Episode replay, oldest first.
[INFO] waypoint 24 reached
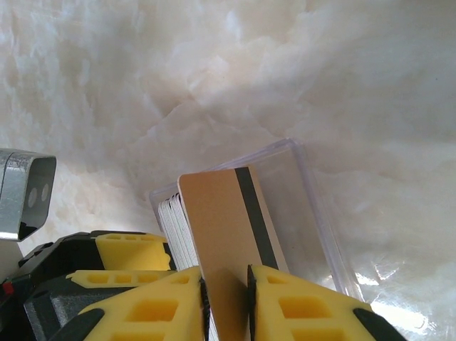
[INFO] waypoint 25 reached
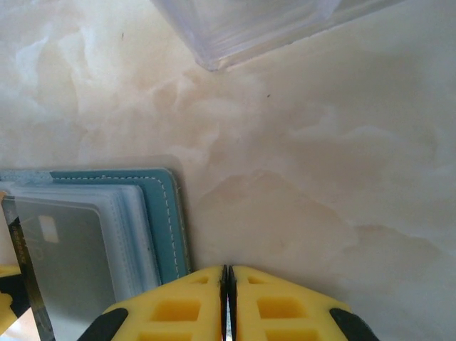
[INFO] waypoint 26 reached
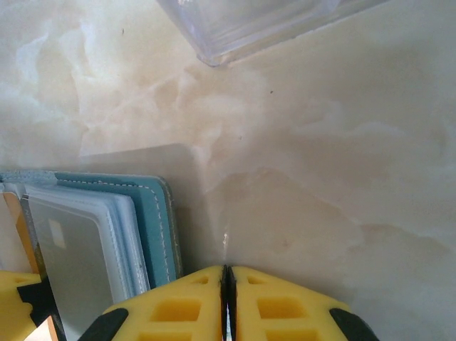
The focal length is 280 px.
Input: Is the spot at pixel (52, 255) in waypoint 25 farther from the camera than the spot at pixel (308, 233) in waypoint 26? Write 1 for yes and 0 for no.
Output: 1
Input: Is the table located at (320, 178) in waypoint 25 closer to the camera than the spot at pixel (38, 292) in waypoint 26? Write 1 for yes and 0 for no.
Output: 1
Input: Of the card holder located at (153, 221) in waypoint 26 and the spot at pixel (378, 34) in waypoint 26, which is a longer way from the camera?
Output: The card holder located at (153, 221) in waypoint 26
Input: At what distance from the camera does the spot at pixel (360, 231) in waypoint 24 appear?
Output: About 0.143 m
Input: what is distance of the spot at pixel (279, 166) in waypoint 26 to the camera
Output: About 0.076 m
